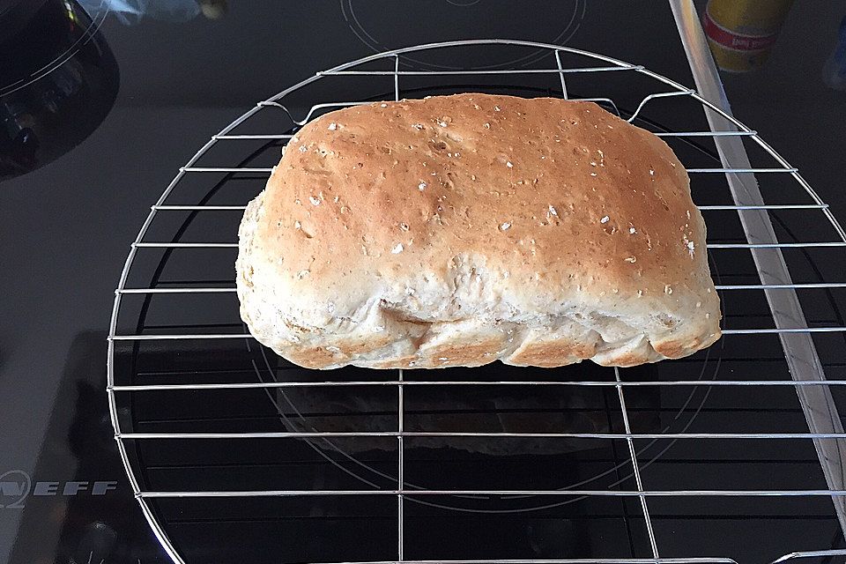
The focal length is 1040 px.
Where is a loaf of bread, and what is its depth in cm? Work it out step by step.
Pixel: (476, 241)
Opposite edges: (240, 238), (701, 241)
Size in pixels = √((701 − 240)² + (241 − 238)²) = 461 px
Actual size ≈ 19.5 cm
Distance = focal length × actual size / size in pixels = 1040 × 19.5 / 461 = 44.0 cm
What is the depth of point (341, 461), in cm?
46.5
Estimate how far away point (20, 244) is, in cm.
51.3
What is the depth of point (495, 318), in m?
0.441
